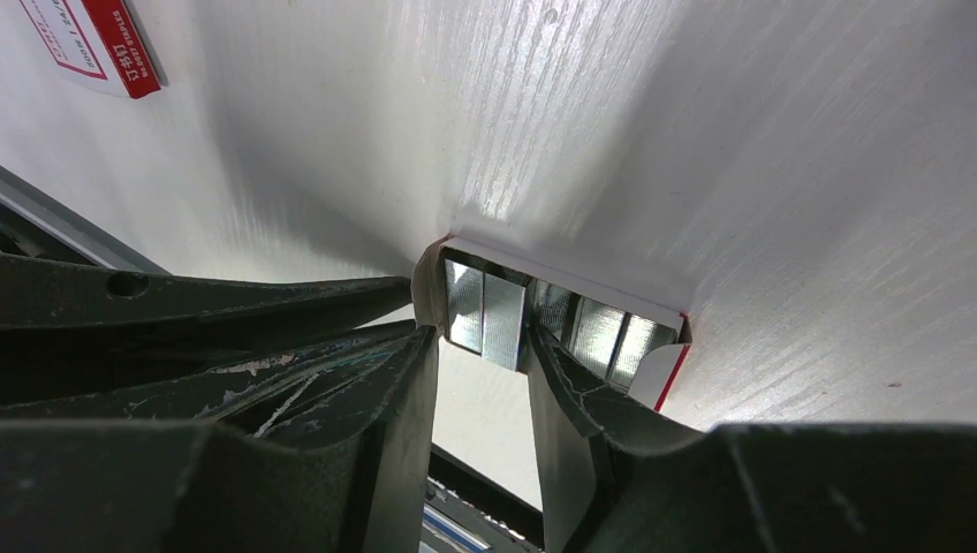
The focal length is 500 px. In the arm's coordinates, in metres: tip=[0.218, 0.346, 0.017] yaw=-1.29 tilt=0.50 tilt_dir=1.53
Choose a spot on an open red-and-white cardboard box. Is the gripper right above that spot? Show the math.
Open red-and-white cardboard box: pixel (663, 371)
Where the gripper would land: (486, 326)
Error right in the picture ≈ 0.052 m
Error up in the picture ≈ 0.008 m, after correcting for the viewing angle (in raw pixels, the point is below the landing spot)
Picture right, in the arm's axes = (cos(yaw), sin(yaw)) = (cos(-1.29), sin(-1.29)) = (0.277, -0.961)
Picture up, in the arm's axes = (-sin(yaw), cos(yaw)) = (0.961, 0.277)
Move = error right × picture right + error up × picture up = 0.052 × (0.277, -0.961) + 0.008 × (0.961, 0.277) = (0.022, -0.048) m
Target = tip + move = (0.218, 0.346) + (0.022, -0.048) = (0.240, 0.298) m
Length of the move = √(0.022² + (-0.048)²) = 0.053 m
Lined up (within 0.02 m)? 0.053 ≥ 0.02, so no
